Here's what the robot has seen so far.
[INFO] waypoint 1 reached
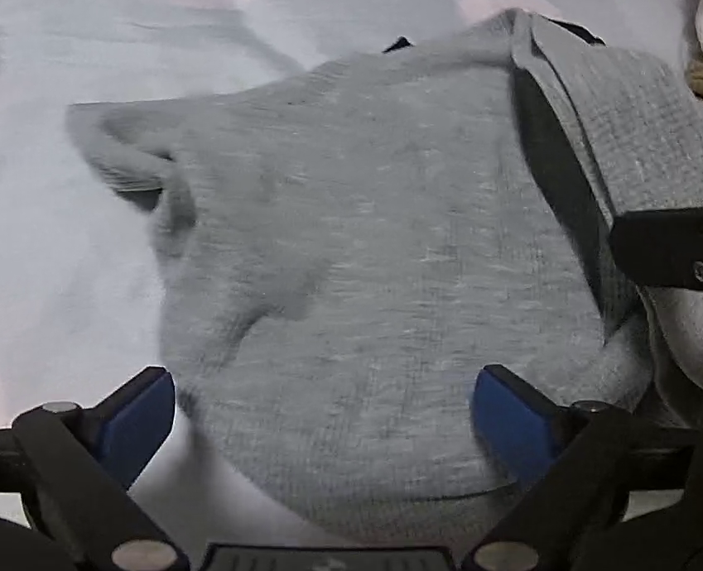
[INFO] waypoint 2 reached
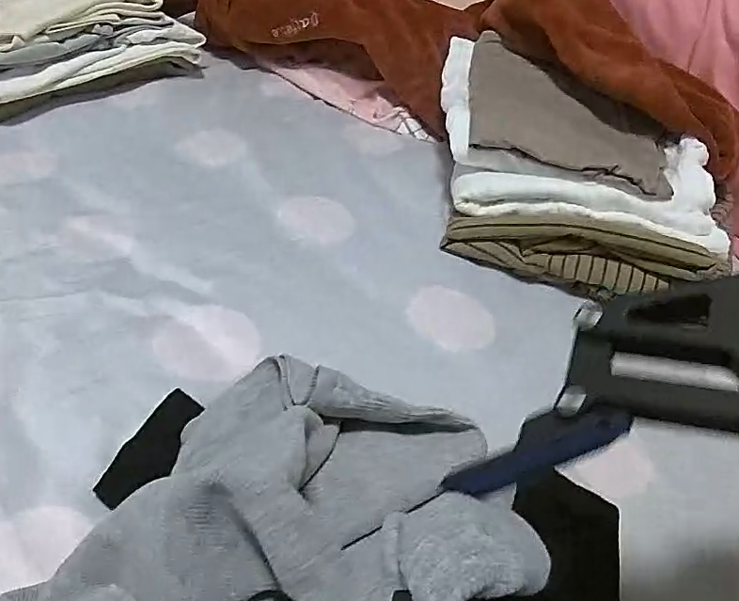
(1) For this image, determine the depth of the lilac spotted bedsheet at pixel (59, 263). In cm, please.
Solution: 47.8 centimeters
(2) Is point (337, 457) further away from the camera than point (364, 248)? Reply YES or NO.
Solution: NO
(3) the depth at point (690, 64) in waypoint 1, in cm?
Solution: 32.1 centimeters
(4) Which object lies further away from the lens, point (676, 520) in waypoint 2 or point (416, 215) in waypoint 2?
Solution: point (416, 215) in waypoint 2
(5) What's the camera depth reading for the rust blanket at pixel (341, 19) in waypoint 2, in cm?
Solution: 73.4 centimeters
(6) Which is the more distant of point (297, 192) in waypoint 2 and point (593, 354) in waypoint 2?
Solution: point (297, 192) in waypoint 2
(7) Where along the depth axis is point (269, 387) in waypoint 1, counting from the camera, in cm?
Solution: 17.7 centimeters
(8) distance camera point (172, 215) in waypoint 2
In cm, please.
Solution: 54.9 centimeters
